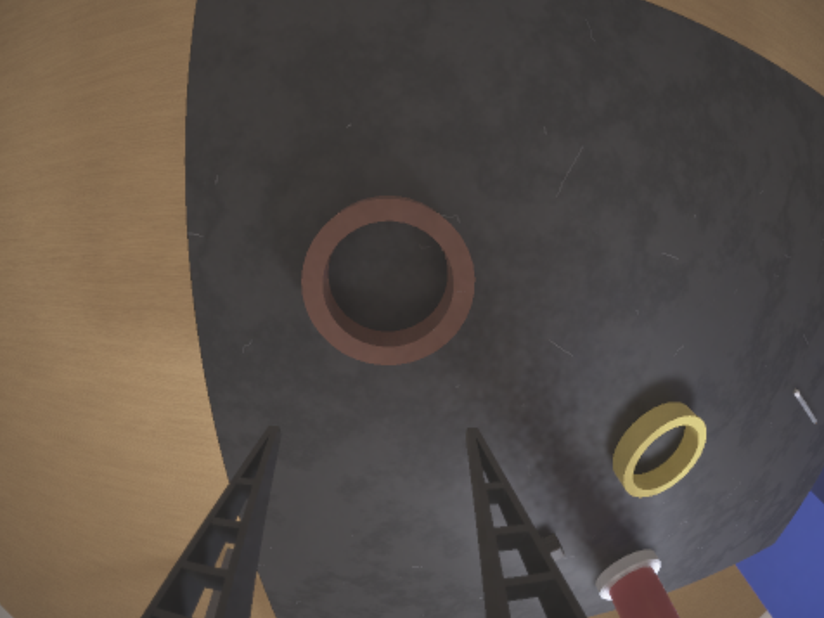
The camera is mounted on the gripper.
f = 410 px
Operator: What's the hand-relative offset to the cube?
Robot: right by 159 mm, then down by 270 mm, then forward by 57 mm
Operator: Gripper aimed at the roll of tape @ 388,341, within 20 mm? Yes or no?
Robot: no
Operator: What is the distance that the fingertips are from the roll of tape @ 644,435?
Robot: approximately 270 mm
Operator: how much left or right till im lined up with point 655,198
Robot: right by 192 mm
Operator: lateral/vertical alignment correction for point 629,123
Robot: right by 166 mm, then up by 93 mm
